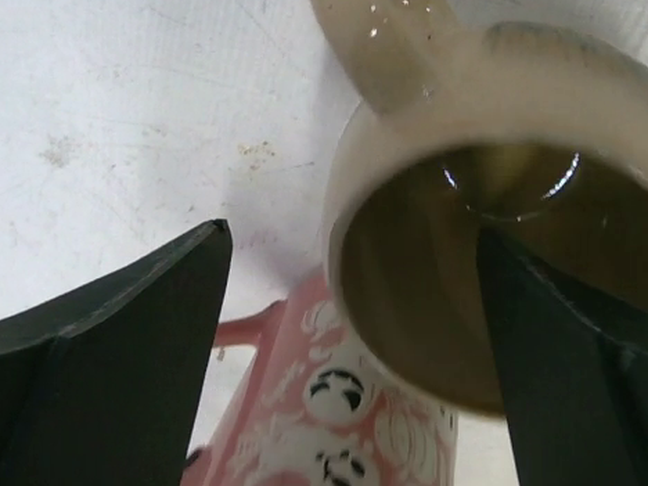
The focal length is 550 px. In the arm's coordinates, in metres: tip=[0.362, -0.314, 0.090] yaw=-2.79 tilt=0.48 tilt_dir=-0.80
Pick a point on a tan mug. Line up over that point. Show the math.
Tan mug: pixel (526, 129)
Going straight down, the gripper lands at: (349, 236)
Error right in the picture ≈ 0.041 m
Error up in the picture ≈ 0.045 m
Picture right, in the arm's axes = (cos(yaw), sin(yaw)) = (cos(-2.79), sin(-2.79)) = (-0.939, -0.344)
Picture up, in the arm's axes = (-sin(yaw), cos(yaw)) = (0.344, -0.939)
Move = error right · picture right + error up · picture up = 0.041 · (-0.939, -0.344) + 0.045 · (0.344, -0.939) = (-0.023, -0.056) m
New position = tip + move = (0.362, -0.314) + (-0.023, -0.056) = (0.339, -0.370) m
Length of the move = √((-0.023)² + (-0.056)²) = 0.061 m
Already lined up (within 0.02 m)? 0.061 ≥ 0.02, so no
